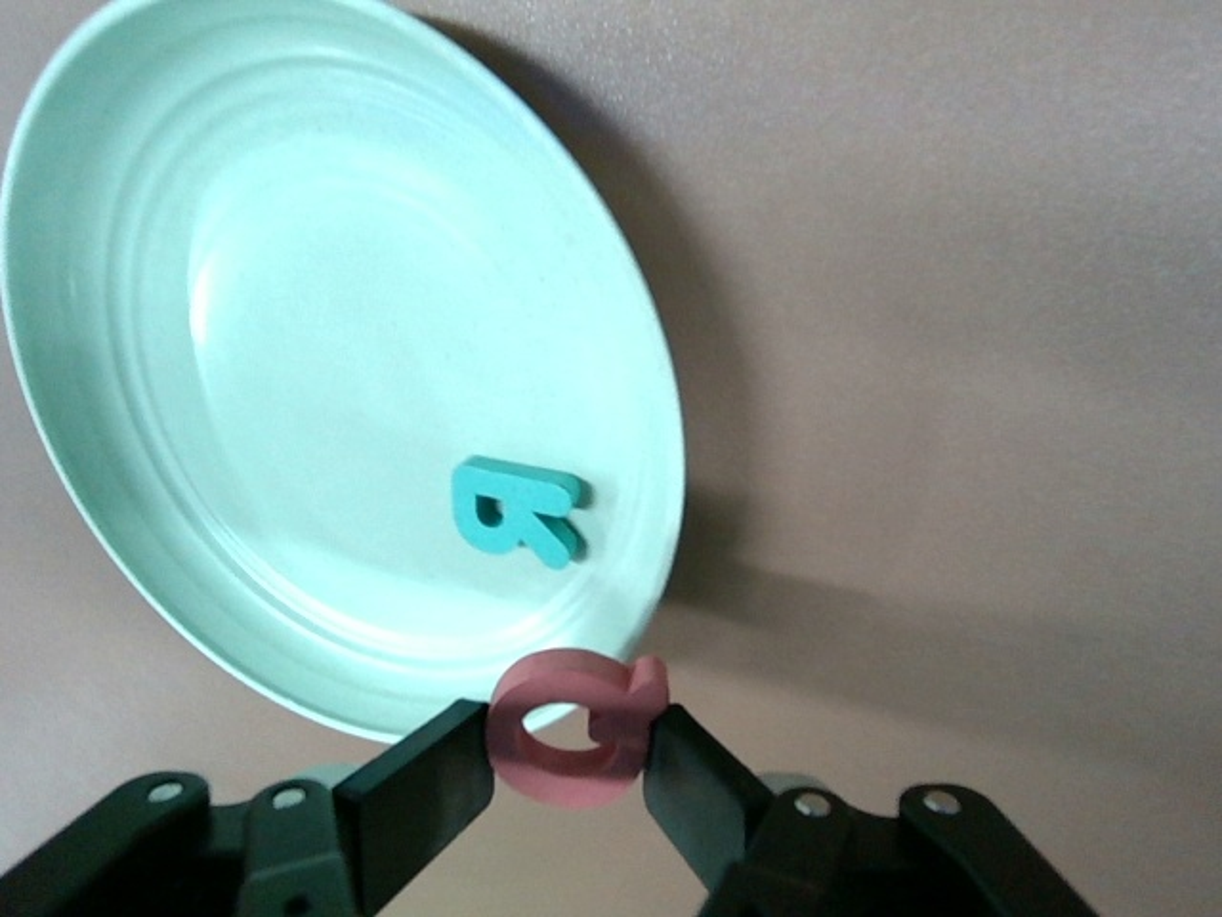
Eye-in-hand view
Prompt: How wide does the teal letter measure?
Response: Roughly 3.2 cm.

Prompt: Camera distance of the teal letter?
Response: Estimated at 19.3 cm.

